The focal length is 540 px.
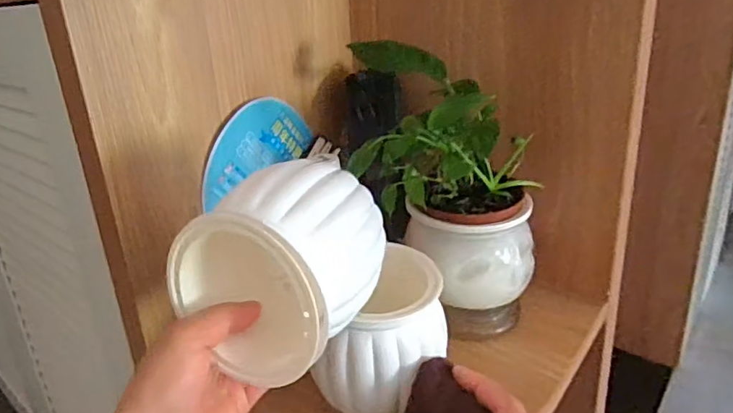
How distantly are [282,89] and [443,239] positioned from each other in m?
0.214

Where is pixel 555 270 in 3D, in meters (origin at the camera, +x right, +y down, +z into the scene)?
(0.175, 0.059, 0.565)

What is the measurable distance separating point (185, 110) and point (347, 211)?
19.8cm

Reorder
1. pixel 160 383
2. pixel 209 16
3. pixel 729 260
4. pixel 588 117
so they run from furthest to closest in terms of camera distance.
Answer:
pixel 729 260, pixel 588 117, pixel 209 16, pixel 160 383

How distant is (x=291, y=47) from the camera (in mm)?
536

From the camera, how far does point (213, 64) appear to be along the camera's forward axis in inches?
17.97

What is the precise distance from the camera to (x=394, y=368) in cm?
39.7

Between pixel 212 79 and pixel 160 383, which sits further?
pixel 212 79

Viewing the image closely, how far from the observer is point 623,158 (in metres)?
0.515

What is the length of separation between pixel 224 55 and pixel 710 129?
1116mm

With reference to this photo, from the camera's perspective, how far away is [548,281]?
568 mm

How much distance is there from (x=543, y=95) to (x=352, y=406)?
0.323m

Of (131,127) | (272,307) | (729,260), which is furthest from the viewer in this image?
(729,260)

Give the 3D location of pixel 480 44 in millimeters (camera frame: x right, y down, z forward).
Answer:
(107, -159, 540)

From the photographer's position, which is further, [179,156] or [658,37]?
[658,37]

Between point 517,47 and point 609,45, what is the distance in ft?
0.243

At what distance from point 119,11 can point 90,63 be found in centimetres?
4.7

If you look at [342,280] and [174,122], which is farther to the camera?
[174,122]

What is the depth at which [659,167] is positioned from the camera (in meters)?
1.316

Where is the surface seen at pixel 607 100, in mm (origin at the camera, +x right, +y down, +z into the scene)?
(201, -93, 497)

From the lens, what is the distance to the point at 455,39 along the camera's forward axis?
0.553m

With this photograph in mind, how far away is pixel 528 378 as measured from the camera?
0.492m

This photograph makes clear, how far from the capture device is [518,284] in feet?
1.658
